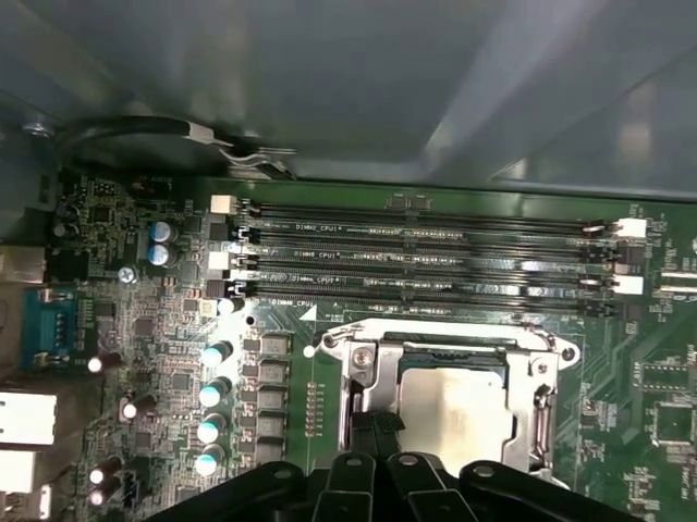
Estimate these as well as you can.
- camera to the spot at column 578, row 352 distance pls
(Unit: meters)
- 0.170 m.
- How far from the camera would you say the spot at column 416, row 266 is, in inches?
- 6.7 in.
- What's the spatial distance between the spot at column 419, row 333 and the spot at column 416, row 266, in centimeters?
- 2.6 cm.
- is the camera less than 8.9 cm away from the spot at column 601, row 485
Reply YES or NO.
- NO.
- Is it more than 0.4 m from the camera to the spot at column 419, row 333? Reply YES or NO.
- NO.
